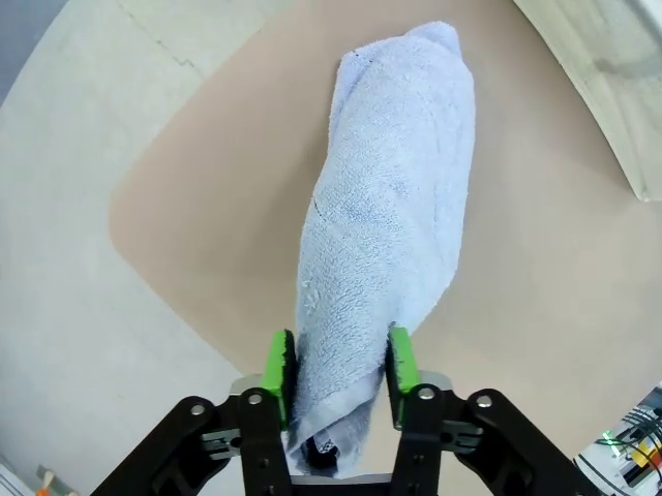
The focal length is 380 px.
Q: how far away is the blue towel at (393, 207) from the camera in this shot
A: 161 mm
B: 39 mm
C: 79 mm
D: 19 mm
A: A
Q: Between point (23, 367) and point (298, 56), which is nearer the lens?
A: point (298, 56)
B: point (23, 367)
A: A
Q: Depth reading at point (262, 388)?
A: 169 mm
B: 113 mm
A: B
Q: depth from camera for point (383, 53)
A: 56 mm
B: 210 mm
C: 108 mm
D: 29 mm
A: B
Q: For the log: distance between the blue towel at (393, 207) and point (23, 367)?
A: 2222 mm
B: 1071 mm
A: A
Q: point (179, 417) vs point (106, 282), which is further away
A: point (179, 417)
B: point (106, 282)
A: B
